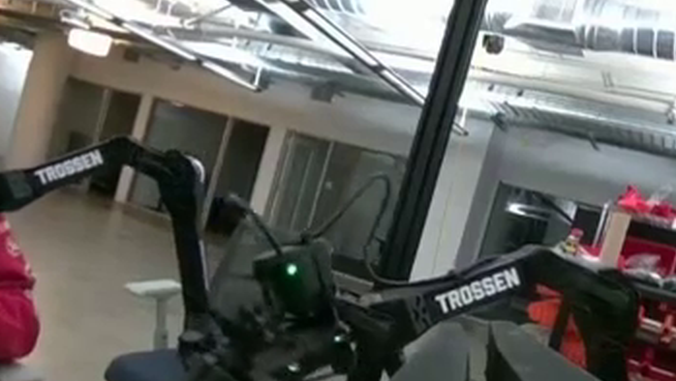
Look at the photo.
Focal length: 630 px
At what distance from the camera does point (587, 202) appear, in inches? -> About 186.0 in from the camera.
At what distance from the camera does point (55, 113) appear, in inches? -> About 225.5 in from the camera.
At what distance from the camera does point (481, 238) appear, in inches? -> About 196.3 in from the camera.
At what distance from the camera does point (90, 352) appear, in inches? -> About 143.8 in from the camera.
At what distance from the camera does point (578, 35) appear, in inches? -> About 147.5 in from the camera.
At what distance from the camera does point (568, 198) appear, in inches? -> About 188.1 in from the camera.
